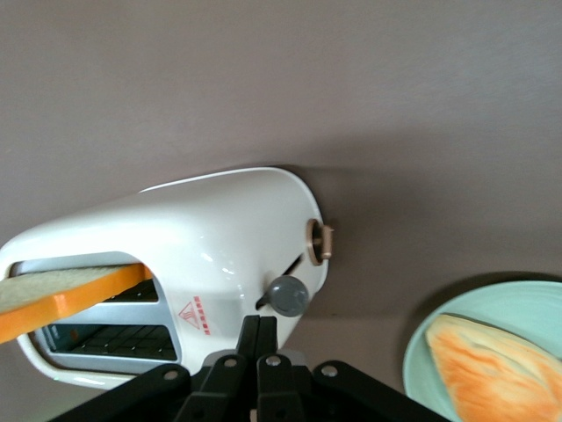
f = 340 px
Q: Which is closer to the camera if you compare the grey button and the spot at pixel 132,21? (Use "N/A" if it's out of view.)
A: The grey button sits closer.
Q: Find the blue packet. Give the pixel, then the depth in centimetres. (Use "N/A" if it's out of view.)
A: N/A
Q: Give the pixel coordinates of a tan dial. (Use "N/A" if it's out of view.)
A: 321,242
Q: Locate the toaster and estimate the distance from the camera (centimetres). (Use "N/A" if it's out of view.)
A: 211,237, 18.8 centimeters
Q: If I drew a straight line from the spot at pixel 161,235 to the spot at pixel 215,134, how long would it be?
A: ~17.4 centimeters
